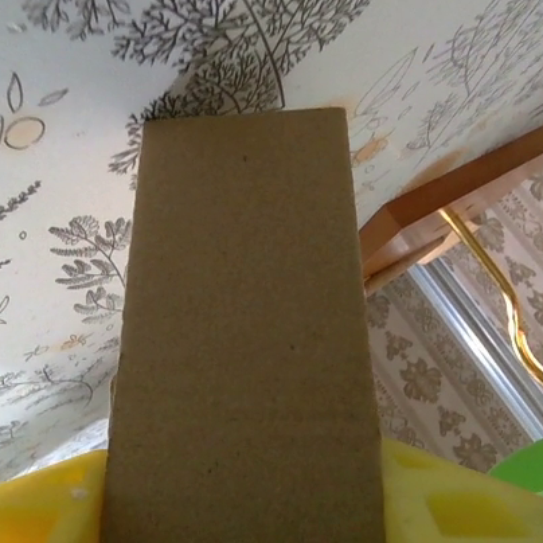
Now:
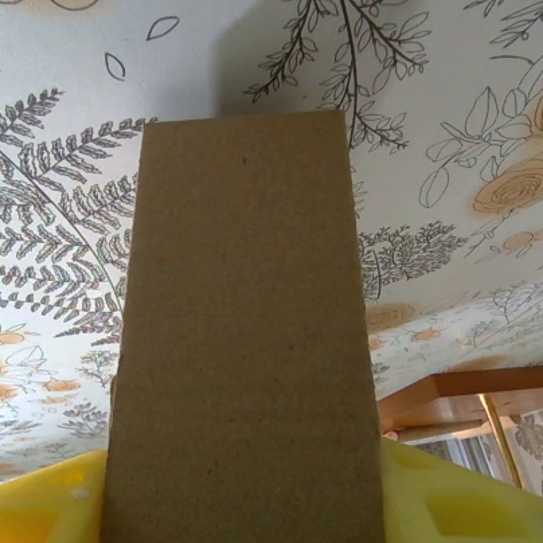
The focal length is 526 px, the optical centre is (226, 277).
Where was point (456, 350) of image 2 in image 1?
[408, 160]
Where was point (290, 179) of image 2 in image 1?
moved
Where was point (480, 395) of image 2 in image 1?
[439, 211]
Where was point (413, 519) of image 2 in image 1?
on the gripper
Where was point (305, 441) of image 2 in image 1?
moved
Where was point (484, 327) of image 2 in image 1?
[440, 112]
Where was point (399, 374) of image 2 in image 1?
hidden
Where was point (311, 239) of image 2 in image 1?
moved
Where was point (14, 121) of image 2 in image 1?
out of view
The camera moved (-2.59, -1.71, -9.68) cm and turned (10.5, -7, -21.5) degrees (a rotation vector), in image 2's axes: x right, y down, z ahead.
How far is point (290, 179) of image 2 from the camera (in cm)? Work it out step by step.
In image 1: it moved, so can't triangulate
Depth ≈ 9.1 cm
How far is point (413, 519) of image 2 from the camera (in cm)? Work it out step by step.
In image 1: it moves with the camera, so can't triangulate
Depth ≈ 6.5 cm
